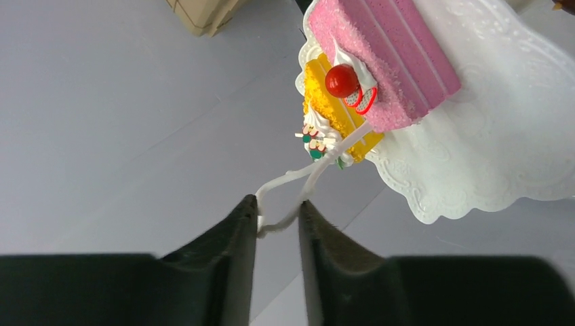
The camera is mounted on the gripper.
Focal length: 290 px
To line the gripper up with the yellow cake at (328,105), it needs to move 3 centimeters to the right.
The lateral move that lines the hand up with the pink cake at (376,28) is 5 centimeters to the right.
